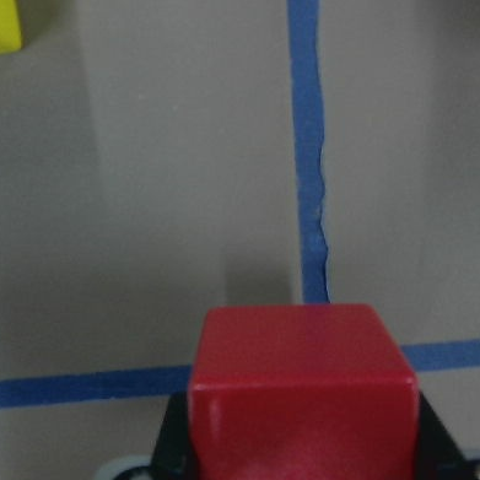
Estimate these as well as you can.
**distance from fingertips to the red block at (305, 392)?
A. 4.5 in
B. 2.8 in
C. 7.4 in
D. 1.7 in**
D. 1.7 in

